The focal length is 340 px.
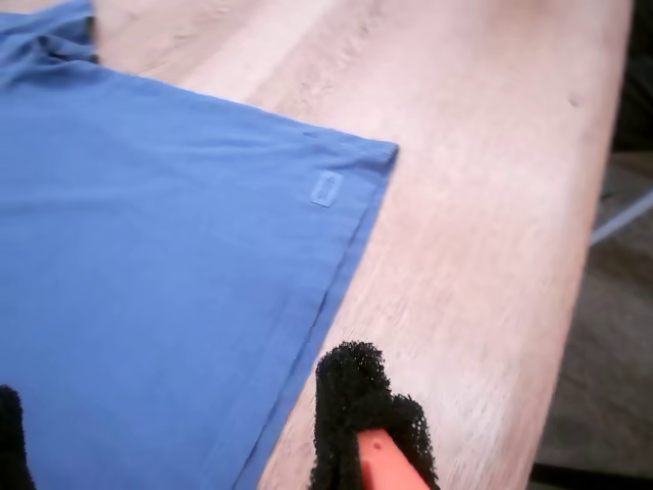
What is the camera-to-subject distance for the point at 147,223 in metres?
0.26

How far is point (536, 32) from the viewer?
0.32m

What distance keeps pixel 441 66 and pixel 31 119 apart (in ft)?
1.20

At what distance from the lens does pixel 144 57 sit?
1.080ft

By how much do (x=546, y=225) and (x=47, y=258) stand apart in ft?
1.17

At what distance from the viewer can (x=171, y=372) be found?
218 millimetres

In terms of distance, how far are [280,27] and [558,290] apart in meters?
0.32

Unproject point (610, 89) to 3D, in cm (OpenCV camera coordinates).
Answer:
(26.1, -12.9, 28.4)

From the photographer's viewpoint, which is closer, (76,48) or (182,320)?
(182,320)

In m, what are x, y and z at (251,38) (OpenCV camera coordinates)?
(-0.044, -0.197, 0.333)

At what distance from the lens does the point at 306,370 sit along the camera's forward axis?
0.22 m

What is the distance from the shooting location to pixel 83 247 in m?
0.26

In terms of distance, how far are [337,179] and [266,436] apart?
0.18m

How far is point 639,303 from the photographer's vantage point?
844mm

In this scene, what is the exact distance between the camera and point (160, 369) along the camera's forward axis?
0.22 metres

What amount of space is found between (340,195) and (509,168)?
12.9 centimetres

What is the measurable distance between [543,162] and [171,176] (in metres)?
0.29

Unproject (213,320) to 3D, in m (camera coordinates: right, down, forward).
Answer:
(-0.055, 0.050, 0.230)

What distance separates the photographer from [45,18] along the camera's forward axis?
1.158 ft

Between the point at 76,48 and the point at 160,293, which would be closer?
the point at 160,293

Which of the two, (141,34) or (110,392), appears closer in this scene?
(110,392)
